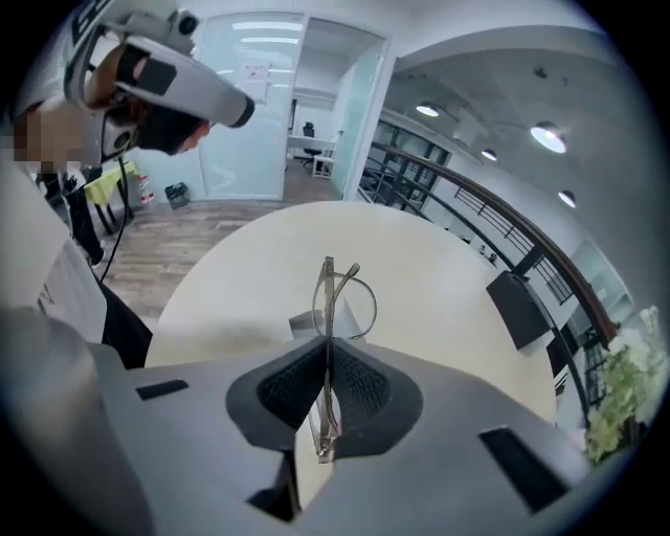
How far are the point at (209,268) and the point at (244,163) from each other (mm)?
1947 millimetres.
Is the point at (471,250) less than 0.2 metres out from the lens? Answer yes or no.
No.
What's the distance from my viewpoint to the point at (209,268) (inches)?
9.6 inches.
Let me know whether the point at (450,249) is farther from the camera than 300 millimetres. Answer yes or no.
Yes.
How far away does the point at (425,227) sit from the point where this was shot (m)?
0.522 metres.
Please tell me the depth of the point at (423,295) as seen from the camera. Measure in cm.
28.3 centimetres.
